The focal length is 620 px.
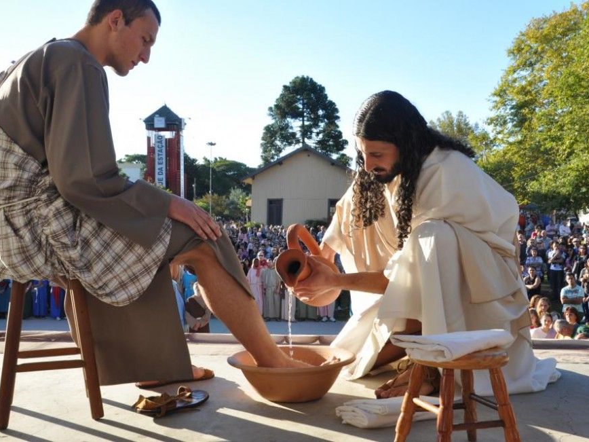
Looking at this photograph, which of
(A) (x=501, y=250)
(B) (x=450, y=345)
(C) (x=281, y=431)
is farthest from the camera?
(A) (x=501, y=250)

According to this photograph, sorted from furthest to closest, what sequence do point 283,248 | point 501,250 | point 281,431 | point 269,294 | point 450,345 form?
point 283,248, point 269,294, point 501,250, point 281,431, point 450,345

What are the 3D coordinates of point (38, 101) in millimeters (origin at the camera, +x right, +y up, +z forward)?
(-945, 440, 2290)

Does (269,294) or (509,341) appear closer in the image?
(509,341)

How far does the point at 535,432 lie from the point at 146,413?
1.51m

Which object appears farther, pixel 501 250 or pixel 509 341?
pixel 501 250

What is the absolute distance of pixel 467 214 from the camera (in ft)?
9.04

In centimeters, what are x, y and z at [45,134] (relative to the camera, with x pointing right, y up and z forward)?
(-91, 32, 227)

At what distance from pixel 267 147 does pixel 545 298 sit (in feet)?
156

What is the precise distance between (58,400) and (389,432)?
148 centimetres

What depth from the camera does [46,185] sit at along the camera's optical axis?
234 centimetres

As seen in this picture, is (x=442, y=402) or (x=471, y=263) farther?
(x=471, y=263)

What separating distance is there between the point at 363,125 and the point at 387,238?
66 centimetres

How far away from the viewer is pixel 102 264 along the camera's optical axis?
2.33m

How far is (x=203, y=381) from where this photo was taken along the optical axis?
3.10 metres

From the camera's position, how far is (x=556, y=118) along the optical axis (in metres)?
26.6

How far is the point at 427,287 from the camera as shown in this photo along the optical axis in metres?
2.60

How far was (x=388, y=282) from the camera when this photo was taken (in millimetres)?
2837

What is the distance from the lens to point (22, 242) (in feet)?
7.54

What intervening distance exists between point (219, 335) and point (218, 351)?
1.51ft

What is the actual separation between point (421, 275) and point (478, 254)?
11.2 inches

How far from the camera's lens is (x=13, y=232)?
2.30 m

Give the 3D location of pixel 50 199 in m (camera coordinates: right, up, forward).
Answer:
(-0.92, 0.08, 2.34)
